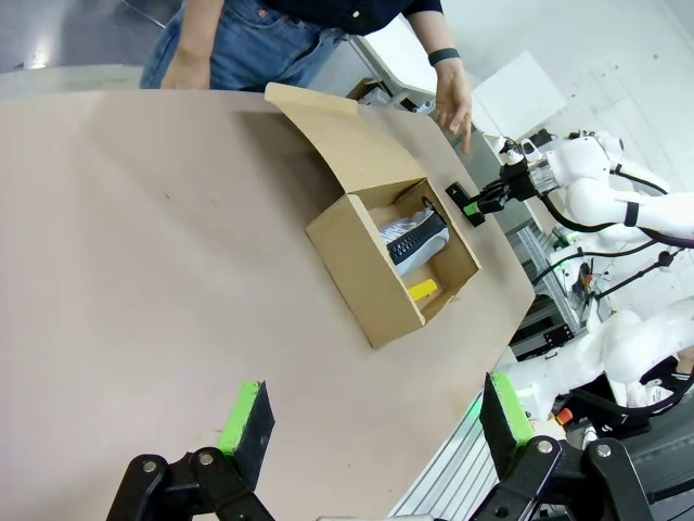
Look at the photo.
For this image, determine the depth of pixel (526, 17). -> Approximately 247.0 centimetres.
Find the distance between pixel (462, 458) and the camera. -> Approximately 55.3 centimetres.
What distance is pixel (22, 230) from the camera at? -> Approximately 26.3 centimetres.
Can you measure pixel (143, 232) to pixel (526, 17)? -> Approximately 330.6 centimetres.
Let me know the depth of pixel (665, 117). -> Approximately 221.1 centimetres.
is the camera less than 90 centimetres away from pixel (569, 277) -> No.
